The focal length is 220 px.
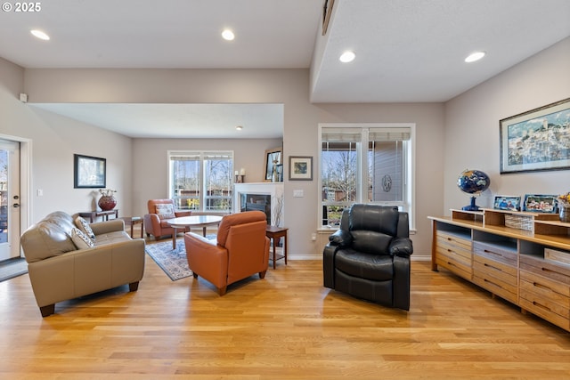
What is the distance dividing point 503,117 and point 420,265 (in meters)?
2.28

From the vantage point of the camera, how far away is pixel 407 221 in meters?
2.63

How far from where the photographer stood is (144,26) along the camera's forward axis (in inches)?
103

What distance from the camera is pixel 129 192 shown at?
19.8 feet

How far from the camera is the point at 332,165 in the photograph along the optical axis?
12.2ft

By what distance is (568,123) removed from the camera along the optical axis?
6.95 feet

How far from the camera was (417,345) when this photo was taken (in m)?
1.73

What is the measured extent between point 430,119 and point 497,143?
1048mm

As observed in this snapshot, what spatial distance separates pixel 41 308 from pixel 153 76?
3.29 m

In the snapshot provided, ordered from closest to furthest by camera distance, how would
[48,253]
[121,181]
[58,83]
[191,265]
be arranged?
[48,253] → [191,265] → [58,83] → [121,181]

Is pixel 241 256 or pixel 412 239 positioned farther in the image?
pixel 412 239

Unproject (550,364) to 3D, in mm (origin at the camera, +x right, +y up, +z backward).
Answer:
(1874, -1230, -1554)

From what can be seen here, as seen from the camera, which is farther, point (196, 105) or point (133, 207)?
point (133, 207)

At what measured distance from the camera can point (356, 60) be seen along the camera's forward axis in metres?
2.38

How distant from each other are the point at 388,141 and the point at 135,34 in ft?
12.8

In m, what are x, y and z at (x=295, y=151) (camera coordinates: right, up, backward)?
(0.17, 0.62, -3.59)

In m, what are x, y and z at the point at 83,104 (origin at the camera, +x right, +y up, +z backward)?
(-3.30, 1.40, -3.61)

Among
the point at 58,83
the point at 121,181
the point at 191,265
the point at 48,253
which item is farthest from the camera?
the point at 121,181

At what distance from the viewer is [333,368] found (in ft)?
5.00

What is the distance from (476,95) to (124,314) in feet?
16.4

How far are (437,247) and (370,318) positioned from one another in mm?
1798

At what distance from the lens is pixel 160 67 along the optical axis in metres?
3.49
